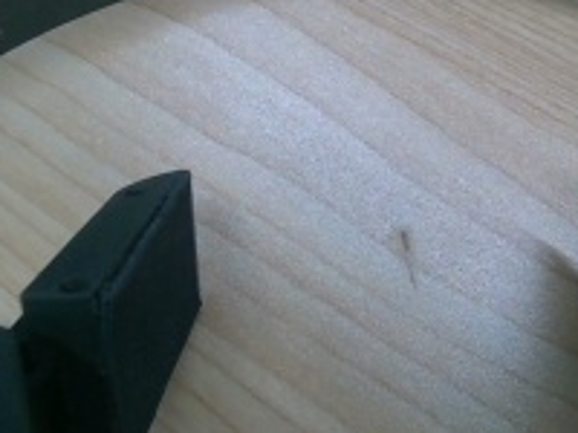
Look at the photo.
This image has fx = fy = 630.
Is the point at column 137, row 217 nearer to the camera than the point at column 125, row 47, or the other way round? The point at column 137, row 217
What's the difference between how far the point at column 241, row 44 is and how far the point at column 492, row 264 is from the camera? About 2.6 cm
what's the real distance the point at column 137, row 217 to the point at column 27, row 382 About 2.3 cm
I want to know how far the point at column 273, row 47 is from the camera. About 13.1 cm
The point at column 27, row 382 is how far from the camera? About 6.4 cm
